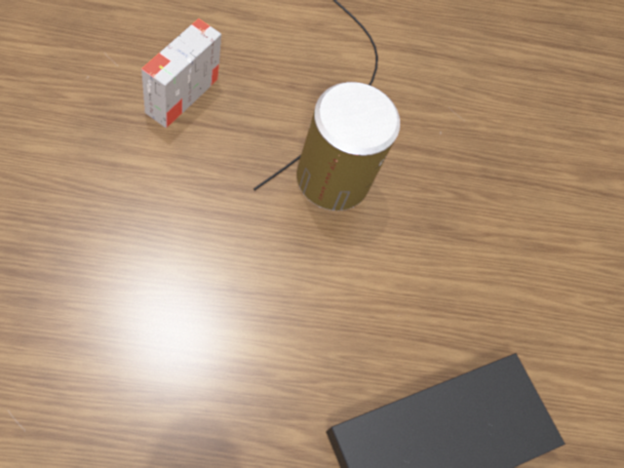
- the box at <453, 424> depth from viewpoint: 56.6 centimeters
- the can at <346, 145> depth from viewpoint: 56.4 centimeters
- the point at <382, 442> depth from viewpoint: 54.9 centimeters
- the point at <319, 170> depth from viewpoint: 60.7 centimeters
- the point at <377, 107> depth from viewpoint: 58.6 centimeters
- the point at <181, 66> depth from viewpoint: 61.9 centimeters
- larger camera distance the point at <298, 118> or the point at <66, 302>: the point at <298, 118>
- the can at <346, 145> ↔ the box at <453, 424> distance: 24.5 centimeters
